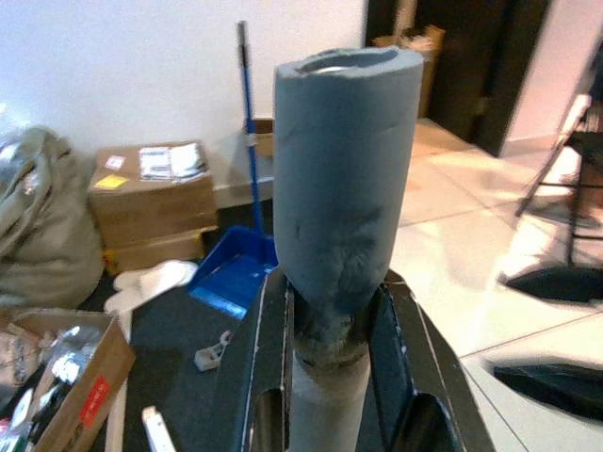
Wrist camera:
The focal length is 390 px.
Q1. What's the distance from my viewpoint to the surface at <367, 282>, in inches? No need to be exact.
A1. It's about 3 in away.

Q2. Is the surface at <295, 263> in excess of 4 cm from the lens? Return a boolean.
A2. true

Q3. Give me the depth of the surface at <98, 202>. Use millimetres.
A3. Around 1123 mm.

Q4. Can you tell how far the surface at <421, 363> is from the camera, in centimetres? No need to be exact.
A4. 7 cm.

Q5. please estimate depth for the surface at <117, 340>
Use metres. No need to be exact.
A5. Roughly 0.92 m.

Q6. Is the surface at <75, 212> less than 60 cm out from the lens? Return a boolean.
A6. false

